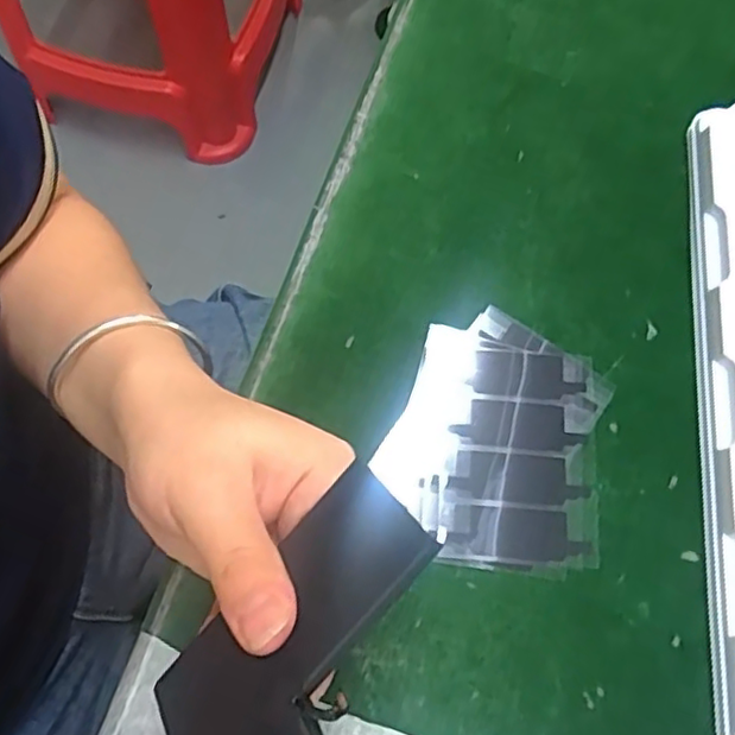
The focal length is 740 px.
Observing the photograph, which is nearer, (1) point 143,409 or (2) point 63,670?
(1) point 143,409

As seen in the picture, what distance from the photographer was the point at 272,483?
0.216 metres

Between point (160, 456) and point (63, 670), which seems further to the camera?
point (63, 670)

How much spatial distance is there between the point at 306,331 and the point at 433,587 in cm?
11.6

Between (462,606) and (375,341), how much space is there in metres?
0.112

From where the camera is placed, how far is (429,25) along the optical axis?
0.368m

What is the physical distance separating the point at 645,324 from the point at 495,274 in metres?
0.068

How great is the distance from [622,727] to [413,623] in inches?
3.31

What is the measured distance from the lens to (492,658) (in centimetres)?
27.6

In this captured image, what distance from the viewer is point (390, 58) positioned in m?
0.358

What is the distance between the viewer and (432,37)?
365mm

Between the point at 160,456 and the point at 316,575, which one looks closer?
the point at 316,575

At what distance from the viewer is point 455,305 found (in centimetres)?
31.9

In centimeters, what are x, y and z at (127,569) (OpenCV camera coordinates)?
(-16.0, 13.5, 48.7)

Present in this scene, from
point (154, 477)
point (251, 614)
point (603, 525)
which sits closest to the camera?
point (251, 614)

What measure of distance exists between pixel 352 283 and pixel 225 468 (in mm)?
133

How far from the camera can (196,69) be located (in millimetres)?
1040

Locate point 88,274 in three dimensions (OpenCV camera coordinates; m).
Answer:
(-0.126, -0.041, 0.328)

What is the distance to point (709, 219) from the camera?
12.91 inches

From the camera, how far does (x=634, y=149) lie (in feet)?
1.168

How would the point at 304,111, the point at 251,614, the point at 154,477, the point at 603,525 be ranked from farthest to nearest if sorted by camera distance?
the point at 304,111 > the point at 603,525 > the point at 154,477 > the point at 251,614

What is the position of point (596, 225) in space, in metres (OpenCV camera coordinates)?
(0.105, -0.065, 0.342)

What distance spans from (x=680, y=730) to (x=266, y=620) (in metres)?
0.180
